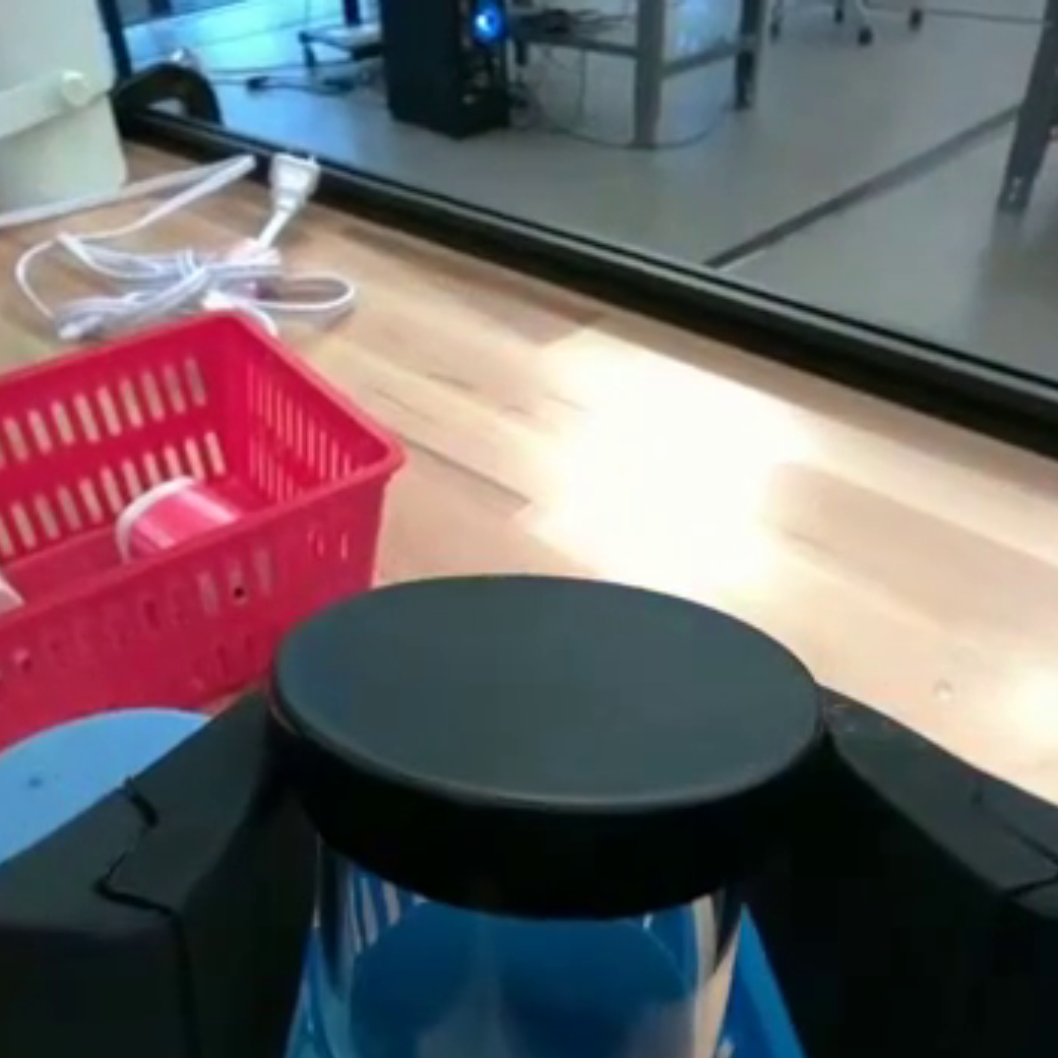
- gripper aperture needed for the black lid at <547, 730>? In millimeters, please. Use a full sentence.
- The real width of the black lid at <547, 730> is roughly 44 mm.
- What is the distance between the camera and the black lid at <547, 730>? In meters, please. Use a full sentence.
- From the viewpoint of this photo, the black lid at <547, 730> is 0.081 m away.
